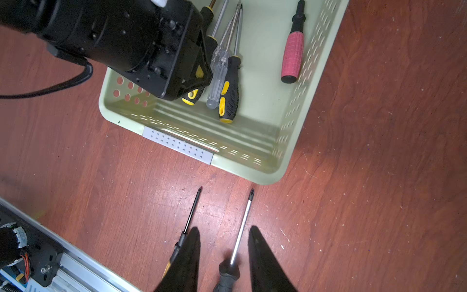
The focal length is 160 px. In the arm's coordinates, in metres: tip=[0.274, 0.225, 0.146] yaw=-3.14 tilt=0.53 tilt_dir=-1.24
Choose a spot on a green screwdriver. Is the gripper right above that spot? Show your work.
Green screwdriver: pixel (227, 275)
Spot straight below the gripper: (247, 186)
Gap right in the picture ≈ -0.023 m
Gap up in the picture ≈ -0.105 m
Picture right, in the arm's axes = (cos(yaw), sin(yaw)) = (cos(-3.14), sin(-3.14)) = (-1.000, -0.002)
Picture up, in the arm's axes = (-sin(yaw), cos(yaw)) = (0.002, -1.000)
Move = gap right · picture right + gap up · picture up = -0.023 · (-1.000, -0.002) + (-0.105) · (0.002, -1.000) = (0.023, 0.105) m
Goal = tip + move = (0.274, 0.225) + (0.023, 0.105) = (0.297, 0.330) m
Distance to move = √(0.023² + 0.105²) = 0.107 m
Lined up (within 0.02 m)? 0.107 ≥ 0.02, so no
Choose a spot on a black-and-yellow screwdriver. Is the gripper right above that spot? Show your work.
Black-and-yellow screwdriver: pixel (192, 97)
Spot straight below the gripper: (247, 186)
Gap right in the picture ≈ -0.074 m
Gap up in the picture ≈ 0.115 m
Picture right, in the arm's axes = (cos(yaw), sin(yaw)) = (cos(-3.14), sin(-3.14)) = (-1.000, -0.002)
Picture up, in the arm's axes = (-sin(yaw), cos(yaw)) = (0.002, -1.000)
Move = gap right · picture right + gap up · picture up = -0.074 · (-1.000, -0.002) + 0.115 · (0.002, -1.000) = (0.074, -0.115) m
Goal = tip + move = (0.274, 0.225) + (0.074, -0.115) = (0.348, 0.110) m
Distance to move = √(0.074² + (-0.115)²) = 0.137 m
Lined up (within 0.02 m)? 0.137 ≥ 0.02, so no
